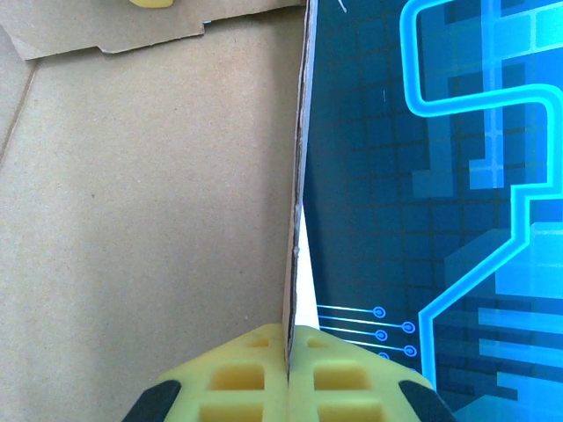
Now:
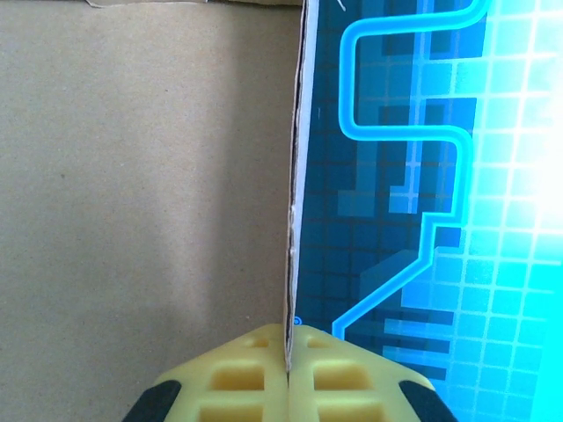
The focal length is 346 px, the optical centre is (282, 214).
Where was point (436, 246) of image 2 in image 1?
[533, 222]
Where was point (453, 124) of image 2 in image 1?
[538, 82]
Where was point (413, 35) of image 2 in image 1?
out of view
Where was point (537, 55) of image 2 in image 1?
out of view
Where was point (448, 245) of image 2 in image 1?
[547, 220]
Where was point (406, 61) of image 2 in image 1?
[474, 24]
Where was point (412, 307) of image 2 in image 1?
[509, 294]
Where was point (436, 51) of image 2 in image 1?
[509, 6]
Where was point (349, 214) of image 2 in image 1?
[426, 196]
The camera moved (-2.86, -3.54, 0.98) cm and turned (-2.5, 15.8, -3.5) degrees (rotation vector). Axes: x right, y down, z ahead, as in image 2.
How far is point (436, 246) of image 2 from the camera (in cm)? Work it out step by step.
In image 1: (533, 222)
Lens distortion: small
With the camera's turn undone = (533, 222) rotated by (2.5, -15.8, 3.5) degrees = (409, 217)
Shift in y = 217 - 246 = -29 px
Pixels from centre = 217 - 214 = 3 px
Depth = (focal length × move down - pixels from centre × move ahead) / shift = (346 × (-3.54) - 3 × 0.98) / (-29) = (-1224.84 - 2.94) / (-29) = -1227.78 / (-29) = 42.3 cm
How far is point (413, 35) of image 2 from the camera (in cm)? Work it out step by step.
In image 1: out of view, so can't triangulate
Estimated depth ≈ 37.1 cm
